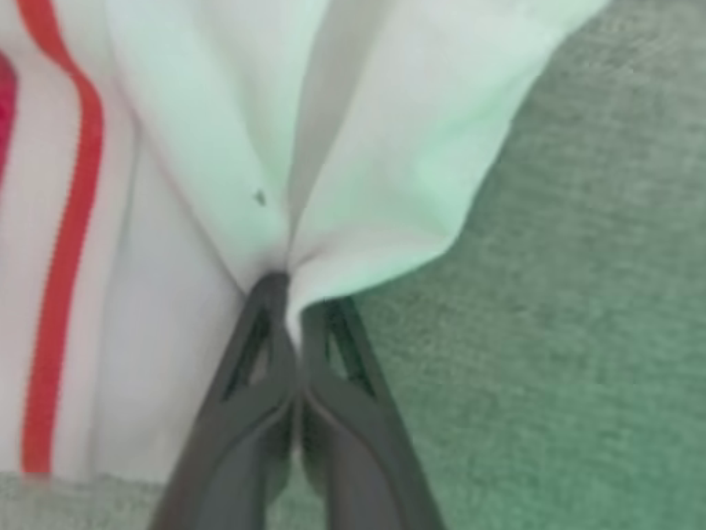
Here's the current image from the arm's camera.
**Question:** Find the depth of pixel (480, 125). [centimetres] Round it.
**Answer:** 8 centimetres

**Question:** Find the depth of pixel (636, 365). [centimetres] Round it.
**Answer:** 10 centimetres

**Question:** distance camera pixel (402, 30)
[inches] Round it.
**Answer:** 3 inches

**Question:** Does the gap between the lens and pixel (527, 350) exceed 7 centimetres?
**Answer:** yes

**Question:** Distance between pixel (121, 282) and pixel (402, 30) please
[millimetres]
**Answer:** 50 millimetres

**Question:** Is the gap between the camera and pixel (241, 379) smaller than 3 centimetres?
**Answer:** no

